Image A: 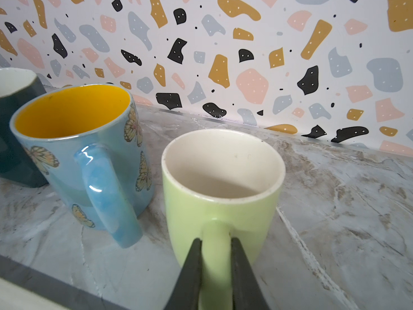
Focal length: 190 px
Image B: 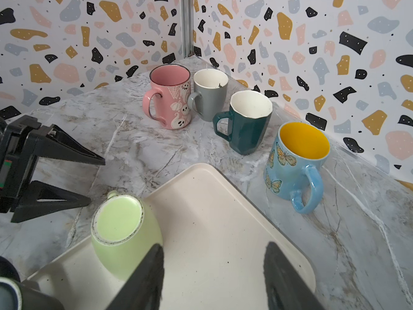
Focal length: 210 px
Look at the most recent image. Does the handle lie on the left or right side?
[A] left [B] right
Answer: [B] right
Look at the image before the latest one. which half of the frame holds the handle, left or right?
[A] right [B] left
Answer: [B] left
